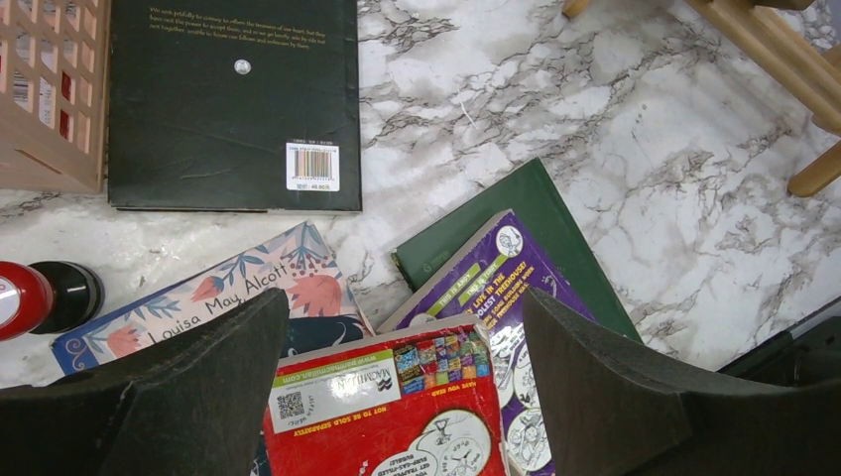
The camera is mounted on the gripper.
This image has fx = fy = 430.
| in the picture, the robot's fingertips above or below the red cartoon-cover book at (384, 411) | above |
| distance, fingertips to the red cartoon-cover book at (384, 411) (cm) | 11.0 |
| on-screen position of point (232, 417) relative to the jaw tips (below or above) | below |
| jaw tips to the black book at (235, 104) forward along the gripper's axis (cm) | 16.5 |
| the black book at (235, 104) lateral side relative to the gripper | left |
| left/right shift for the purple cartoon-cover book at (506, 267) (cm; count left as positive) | -6.7 |
